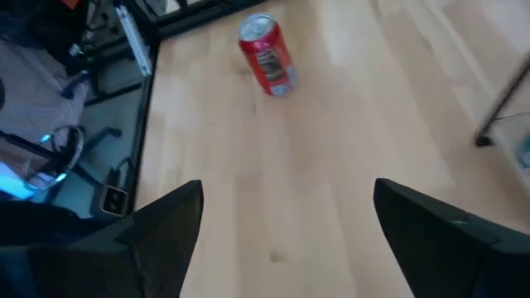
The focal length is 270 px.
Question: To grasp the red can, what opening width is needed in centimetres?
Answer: ~6 centimeters

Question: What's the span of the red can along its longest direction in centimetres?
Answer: ~13 centimeters

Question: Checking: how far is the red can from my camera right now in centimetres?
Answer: ~39 centimeters

